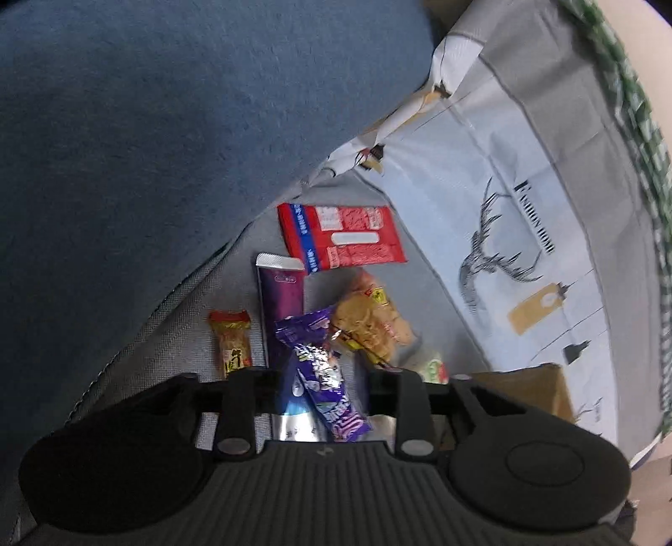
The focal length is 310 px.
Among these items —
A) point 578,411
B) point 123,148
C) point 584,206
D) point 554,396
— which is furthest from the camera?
point 578,411

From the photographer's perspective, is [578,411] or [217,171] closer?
[217,171]

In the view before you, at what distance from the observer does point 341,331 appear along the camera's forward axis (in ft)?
0.711

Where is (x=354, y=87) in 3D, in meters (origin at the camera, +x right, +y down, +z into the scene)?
(0.013, -0.097, 0.135)

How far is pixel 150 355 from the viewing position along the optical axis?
6.01 inches

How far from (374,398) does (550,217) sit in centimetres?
47.4

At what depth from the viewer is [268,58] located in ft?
0.243

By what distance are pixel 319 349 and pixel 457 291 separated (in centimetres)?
27.3

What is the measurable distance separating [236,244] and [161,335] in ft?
0.279

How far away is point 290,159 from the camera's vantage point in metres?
0.113

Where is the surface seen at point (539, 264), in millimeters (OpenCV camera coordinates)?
(353, -30, 435)

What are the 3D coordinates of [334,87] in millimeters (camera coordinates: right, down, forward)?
(3, -84, 117)

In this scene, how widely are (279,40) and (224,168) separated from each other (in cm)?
4.6

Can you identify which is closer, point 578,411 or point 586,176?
point 586,176

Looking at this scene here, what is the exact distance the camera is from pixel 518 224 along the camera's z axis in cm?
42.3

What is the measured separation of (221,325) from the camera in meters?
0.184

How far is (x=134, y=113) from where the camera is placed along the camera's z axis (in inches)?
1.84

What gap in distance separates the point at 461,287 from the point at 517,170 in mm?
201

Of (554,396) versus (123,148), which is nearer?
(123,148)

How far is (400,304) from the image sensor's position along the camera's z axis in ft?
1.019

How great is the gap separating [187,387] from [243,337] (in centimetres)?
10.6

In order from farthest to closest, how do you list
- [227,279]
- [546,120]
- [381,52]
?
[546,120] → [227,279] → [381,52]

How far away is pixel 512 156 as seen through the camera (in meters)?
0.377
